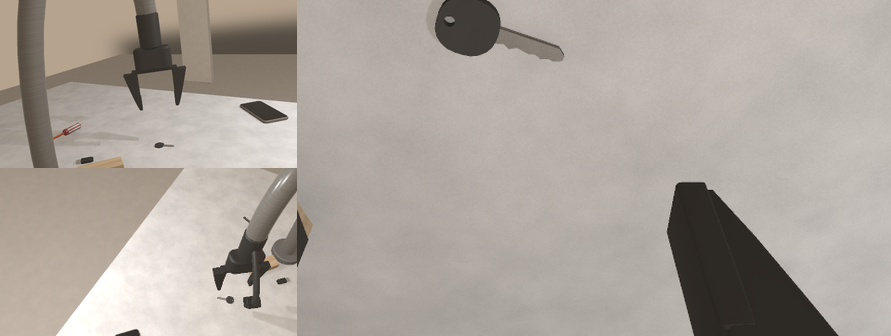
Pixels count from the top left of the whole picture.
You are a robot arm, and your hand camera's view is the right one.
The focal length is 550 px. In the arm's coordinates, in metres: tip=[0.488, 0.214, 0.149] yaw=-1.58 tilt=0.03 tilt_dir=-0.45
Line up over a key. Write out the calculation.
Key: at (483, 30)
Going straight down, the gripper lands at: (500, 10)
Gap right in the image ≈ -0.006 m
Gap up in the image ≈ -0.006 m
Image right, in the arm's axes = (cos(yaw), sin(yaw)) = (cos(-1.58), sin(-1.58)) = (-0.009, -1.000)
Image up, in the arm's axes = (-sin(yaw), cos(yaw)) = (1.000, -0.009)
Move = gap right × image right + gap up × image up = -0.006 × (-0.009, -1.000) + (-0.006) × (1.000, -0.009) = (-0.006, 0.006) m
Target = tip + move = (0.488, 0.214) + (-0.006, 0.006) = (0.482, 0.220) m
Distance to move = √((-0.006)² + 0.006²) = 0.008 m
Lined up before moving (within 0.02 m)? 0.008 < 0.02, so yes
